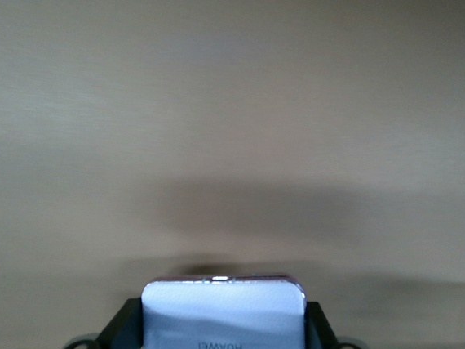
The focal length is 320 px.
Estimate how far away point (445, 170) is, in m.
0.203
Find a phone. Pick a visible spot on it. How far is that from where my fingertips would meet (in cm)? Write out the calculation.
Where the fingertips would meet: pixel (226, 312), depth ≈ 16.4 cm
Phone: pixel (228, 334), depth ≈ 13.8 cm
Forward = object depth - fingertip depth = 13.8 - 16.4 = -2.6 cm
Right of the fingertips ≈ 0.2 cm
Down from the fingertips ≈ 0.0 cm
Total distance = √(forward² + right² + down²) = √((-2.6)² + 0.2² + 0.0²) = 2.6 cm
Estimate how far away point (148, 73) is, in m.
0.171
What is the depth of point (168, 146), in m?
0.178
